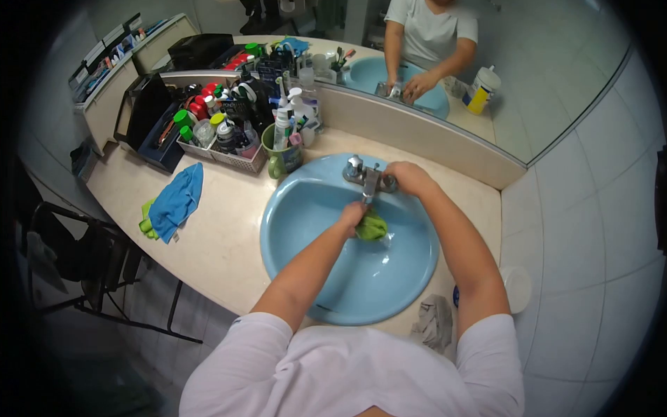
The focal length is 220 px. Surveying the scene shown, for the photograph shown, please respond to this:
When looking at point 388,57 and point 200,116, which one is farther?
point 388,57

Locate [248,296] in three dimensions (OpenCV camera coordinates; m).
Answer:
(-0.211, 0.219, 0.470)

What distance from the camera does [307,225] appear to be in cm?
56.5

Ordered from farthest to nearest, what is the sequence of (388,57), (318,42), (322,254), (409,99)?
(318,42), (388,57), (409,99), (322,254)

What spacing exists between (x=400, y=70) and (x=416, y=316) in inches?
40.56

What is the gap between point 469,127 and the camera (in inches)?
27.43

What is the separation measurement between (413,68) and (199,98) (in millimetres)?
926

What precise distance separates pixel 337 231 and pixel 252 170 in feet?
1.00

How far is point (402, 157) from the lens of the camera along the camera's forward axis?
2.055ft

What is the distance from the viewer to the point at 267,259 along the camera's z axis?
505 millimetres

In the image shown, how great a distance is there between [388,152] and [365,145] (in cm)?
7.3

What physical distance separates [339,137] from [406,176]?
0.992ft

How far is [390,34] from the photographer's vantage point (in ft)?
2.18

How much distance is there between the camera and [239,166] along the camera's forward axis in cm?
57.4

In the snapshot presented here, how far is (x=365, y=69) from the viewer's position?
2.629 ft

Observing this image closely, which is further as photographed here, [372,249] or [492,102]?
[492,102]

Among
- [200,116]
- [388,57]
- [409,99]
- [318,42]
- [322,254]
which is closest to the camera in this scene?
[322,254]

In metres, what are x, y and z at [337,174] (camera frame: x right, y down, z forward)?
(0.009, -0.089, 0.572)

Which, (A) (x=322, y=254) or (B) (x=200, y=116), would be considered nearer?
(A) (x=322, y=254)

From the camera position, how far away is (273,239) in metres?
0.52

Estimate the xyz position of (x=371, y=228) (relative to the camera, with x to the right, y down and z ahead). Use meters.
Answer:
(0.096, 0.051, 0.541)

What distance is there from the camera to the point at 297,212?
21.87 inches

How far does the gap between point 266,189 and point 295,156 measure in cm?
12.6
